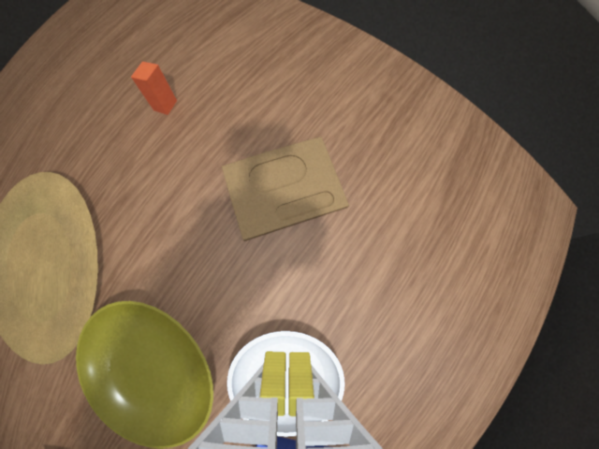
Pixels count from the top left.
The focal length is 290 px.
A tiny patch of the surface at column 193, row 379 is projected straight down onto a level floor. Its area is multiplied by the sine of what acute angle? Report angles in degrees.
60
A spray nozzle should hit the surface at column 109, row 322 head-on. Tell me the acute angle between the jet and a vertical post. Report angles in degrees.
43
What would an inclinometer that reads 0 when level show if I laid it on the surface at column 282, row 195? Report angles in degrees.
0
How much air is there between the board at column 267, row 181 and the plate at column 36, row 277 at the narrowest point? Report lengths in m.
0.172
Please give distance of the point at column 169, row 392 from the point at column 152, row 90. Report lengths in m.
0.347
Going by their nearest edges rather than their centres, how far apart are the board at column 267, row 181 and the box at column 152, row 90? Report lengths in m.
0.116
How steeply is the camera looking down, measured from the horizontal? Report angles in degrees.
78
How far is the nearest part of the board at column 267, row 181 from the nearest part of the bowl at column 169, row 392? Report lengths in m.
0.109
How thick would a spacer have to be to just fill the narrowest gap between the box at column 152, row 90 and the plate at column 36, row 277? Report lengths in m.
0.144
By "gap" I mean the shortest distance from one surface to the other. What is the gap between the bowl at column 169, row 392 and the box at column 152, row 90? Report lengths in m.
0.234
